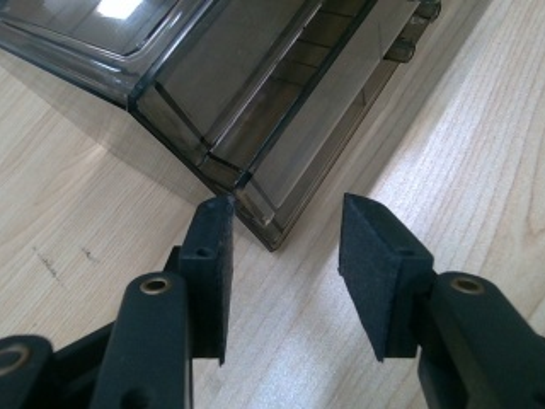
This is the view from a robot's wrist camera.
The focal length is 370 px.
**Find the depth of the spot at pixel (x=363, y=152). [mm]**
173 mm

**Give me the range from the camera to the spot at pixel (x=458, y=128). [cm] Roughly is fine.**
17 cm

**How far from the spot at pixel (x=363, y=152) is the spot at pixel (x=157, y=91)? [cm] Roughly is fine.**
12 cm

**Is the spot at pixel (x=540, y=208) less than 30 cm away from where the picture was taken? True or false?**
true

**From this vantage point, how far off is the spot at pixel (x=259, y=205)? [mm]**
108 mm

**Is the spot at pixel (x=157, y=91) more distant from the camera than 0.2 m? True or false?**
false

